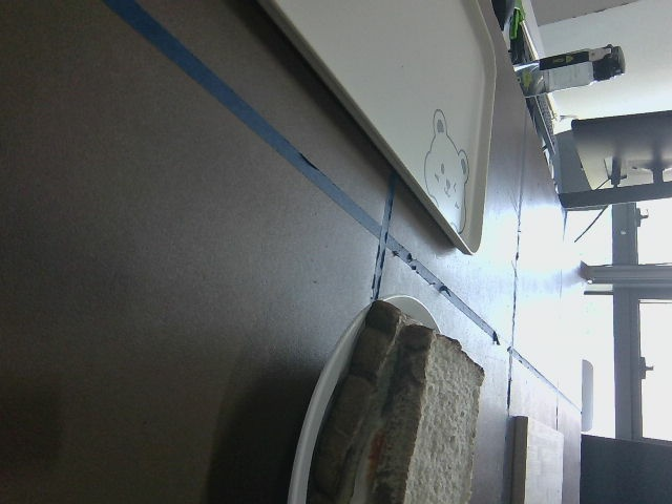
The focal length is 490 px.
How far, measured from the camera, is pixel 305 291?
264mm

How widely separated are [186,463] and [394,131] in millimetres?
263

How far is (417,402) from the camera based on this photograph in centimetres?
24.1

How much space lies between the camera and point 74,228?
15.8cm

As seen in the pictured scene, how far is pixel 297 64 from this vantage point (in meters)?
0.265

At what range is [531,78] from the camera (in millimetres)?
991

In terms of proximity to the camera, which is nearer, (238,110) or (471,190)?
(238,110)

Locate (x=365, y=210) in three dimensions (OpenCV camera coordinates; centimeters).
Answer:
(2.0, -2.9, 32.4)

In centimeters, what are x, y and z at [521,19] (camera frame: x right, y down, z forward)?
(45.6, -58.2, 120.3)

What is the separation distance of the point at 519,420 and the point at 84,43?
26.21 inches

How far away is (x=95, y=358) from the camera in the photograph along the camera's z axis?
0.163 m

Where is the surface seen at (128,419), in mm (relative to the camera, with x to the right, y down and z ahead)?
(-74, 58, 173)

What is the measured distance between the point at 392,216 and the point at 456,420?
0.148 meters

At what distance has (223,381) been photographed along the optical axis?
211 mm

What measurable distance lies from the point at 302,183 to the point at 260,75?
0.059 m

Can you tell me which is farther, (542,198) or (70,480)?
(542,198)

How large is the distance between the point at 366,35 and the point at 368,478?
27.4cm

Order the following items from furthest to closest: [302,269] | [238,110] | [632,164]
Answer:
[632,164]
[302,269]
[238,110]

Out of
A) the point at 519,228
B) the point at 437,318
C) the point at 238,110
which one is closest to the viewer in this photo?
the point at 238,110

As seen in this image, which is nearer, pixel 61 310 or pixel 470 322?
pixel 61 310

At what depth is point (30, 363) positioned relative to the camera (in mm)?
146

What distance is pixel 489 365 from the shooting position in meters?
0.563

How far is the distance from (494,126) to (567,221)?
0.635 m
